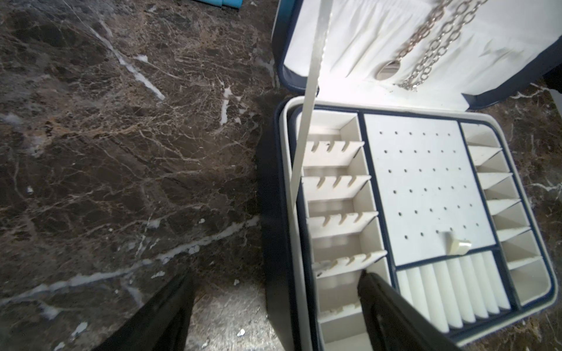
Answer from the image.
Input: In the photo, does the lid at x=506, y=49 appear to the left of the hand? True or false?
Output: False
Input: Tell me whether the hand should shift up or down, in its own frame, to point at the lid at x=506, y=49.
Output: Up
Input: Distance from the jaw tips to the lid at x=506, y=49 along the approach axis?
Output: About 0.118 m
